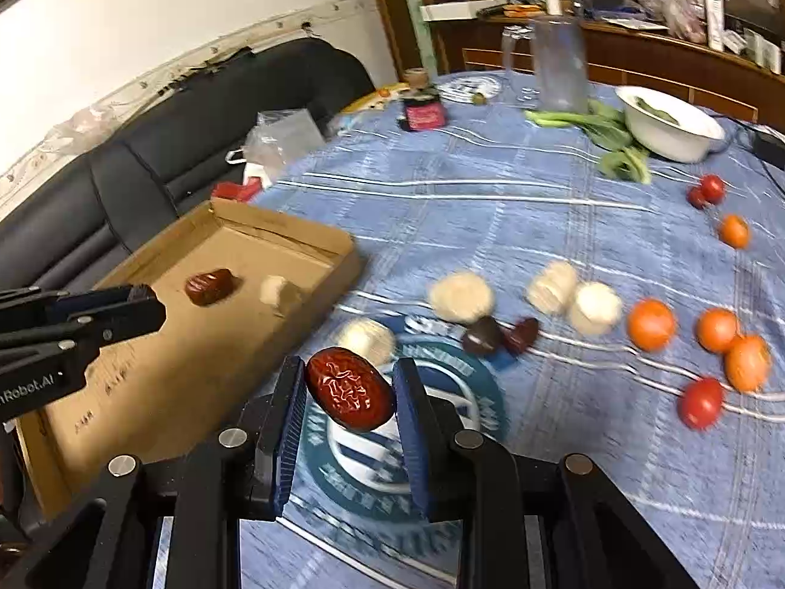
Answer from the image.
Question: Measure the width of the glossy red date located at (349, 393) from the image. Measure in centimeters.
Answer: The span of the glossy red date located at (349, 393) from edge to edge is 2.1 cm.

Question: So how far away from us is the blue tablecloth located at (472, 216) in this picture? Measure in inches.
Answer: Looking through the camera, the blue tablecloth located at (472, 216) is about 12.6 in away.

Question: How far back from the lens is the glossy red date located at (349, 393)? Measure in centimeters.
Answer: From the viewpoint of this photo, the glossy red date located at (349, 393) is 10.8 cm away.

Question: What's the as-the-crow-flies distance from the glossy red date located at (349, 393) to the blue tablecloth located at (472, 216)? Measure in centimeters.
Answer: Between the glossy red date located at (349, 393) and the blue tablecloth located at (472, 216), the distance is 25.5 cm.

